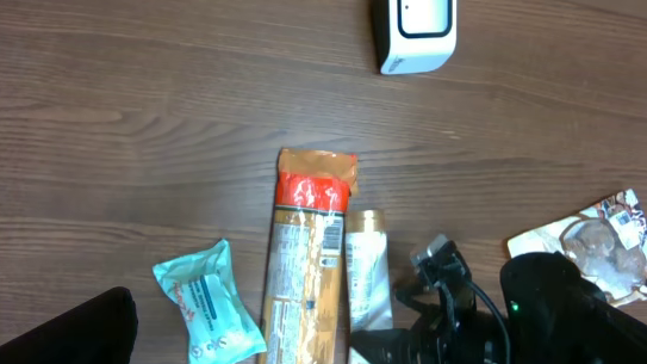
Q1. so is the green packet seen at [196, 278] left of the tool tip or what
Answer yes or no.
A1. Yes.

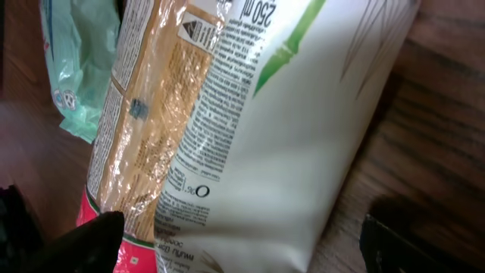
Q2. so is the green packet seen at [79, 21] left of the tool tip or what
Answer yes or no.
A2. Yes.

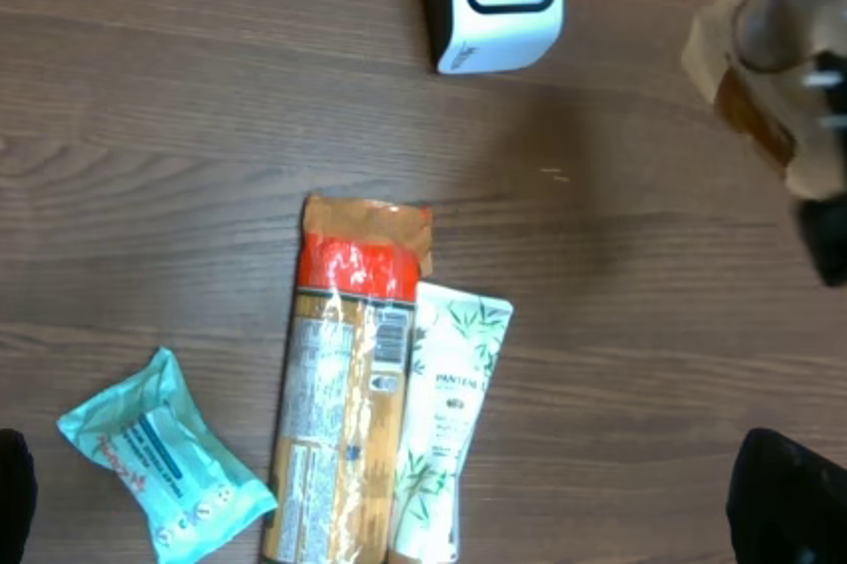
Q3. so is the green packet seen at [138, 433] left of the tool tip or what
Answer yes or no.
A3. Yes.

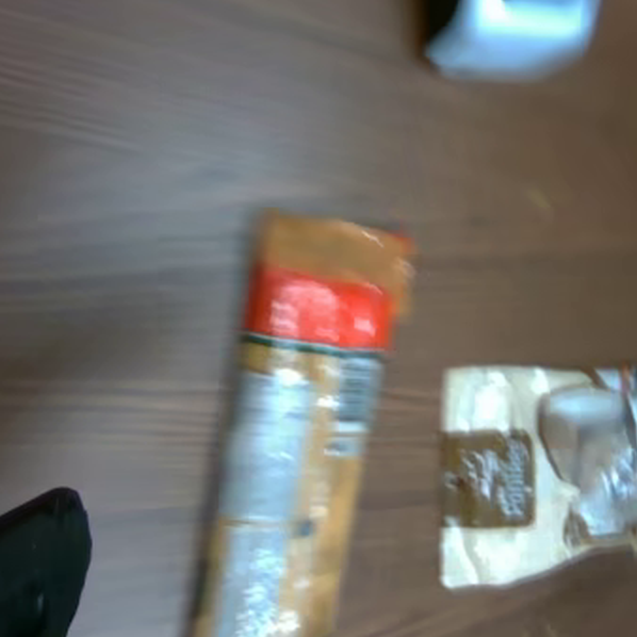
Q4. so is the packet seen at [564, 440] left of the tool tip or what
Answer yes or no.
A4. No.

